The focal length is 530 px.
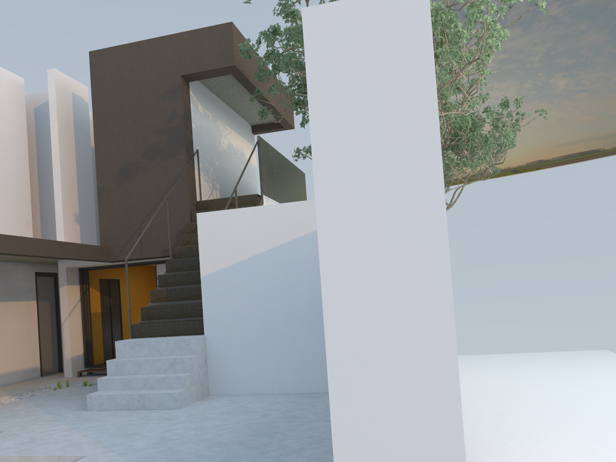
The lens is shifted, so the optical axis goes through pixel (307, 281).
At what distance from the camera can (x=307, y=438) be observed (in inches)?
165

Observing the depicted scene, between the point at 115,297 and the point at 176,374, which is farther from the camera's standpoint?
the point at 115,297

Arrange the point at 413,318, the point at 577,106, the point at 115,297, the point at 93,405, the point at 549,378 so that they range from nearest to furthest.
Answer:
the point at 413,318
the point at 93,405
the point at 549,378
the point at 115,297
the point at 577,106

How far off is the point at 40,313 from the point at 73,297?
92cm

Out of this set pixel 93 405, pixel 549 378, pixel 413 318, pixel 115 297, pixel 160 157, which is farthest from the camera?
pixel 115 297

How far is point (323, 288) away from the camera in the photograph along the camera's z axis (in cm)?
204

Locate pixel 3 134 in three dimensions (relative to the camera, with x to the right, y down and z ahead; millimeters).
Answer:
(-5580, -2688, 9726)

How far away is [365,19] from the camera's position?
2012 mm

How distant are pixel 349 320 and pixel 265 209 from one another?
450cm

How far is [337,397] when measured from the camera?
2025 mm

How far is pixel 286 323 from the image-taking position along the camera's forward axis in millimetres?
6271

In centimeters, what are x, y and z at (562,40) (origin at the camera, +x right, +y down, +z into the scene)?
(815, -772, 1700)

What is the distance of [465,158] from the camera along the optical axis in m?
13.2

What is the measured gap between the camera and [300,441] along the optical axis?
414cm

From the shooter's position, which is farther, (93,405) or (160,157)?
(160,157)

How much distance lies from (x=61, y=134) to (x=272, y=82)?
4.23 metres

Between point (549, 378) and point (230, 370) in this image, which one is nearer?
point (230, 370)

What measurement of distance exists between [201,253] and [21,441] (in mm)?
2805

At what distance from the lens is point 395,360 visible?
6.47 feet

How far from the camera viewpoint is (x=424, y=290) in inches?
76.7

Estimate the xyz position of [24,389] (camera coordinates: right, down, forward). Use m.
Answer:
(-4.60, 1.76, 8.62)

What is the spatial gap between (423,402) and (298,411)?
341cm

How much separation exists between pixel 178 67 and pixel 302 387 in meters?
6.00
